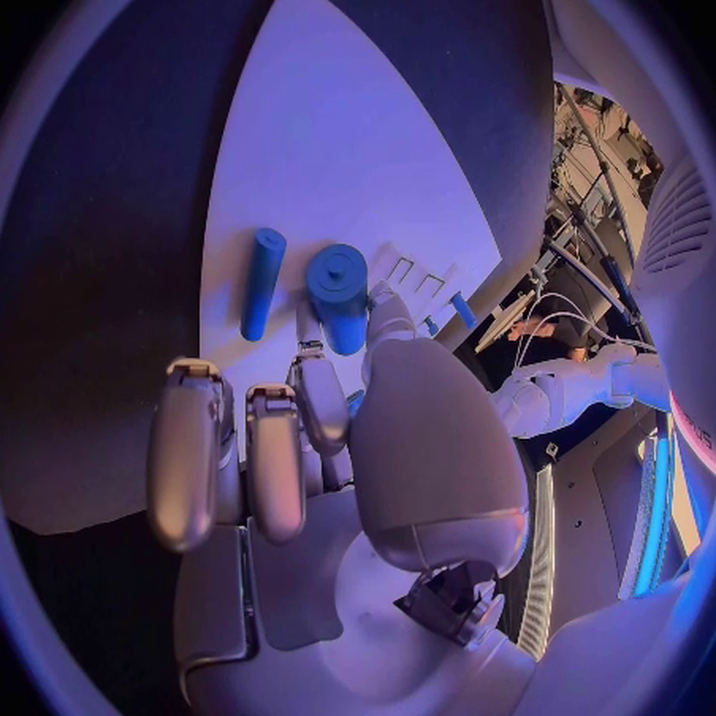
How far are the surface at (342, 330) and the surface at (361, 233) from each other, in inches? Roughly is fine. approximately 2 inches
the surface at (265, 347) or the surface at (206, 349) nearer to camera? the surface at (206, 349)
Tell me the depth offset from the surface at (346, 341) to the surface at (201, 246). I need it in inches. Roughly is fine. approximately -2 inches
